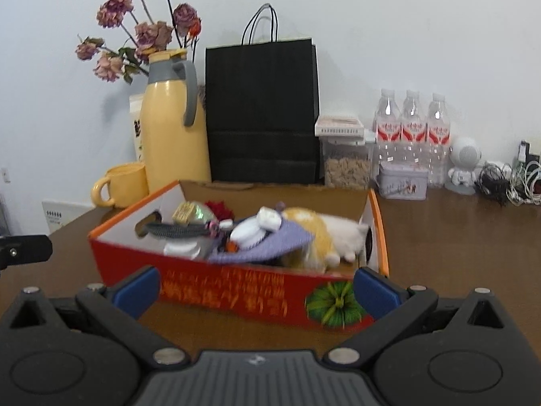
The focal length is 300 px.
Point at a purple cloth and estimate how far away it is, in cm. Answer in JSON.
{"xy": [291, 237], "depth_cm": 27.5}
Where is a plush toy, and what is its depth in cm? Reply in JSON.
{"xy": [322, 255], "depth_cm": 28.9}
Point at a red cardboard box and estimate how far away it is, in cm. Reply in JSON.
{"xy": [267, 293], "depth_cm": 26.2}
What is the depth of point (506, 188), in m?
0.530
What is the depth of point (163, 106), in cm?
53.4
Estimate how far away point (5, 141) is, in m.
1.129
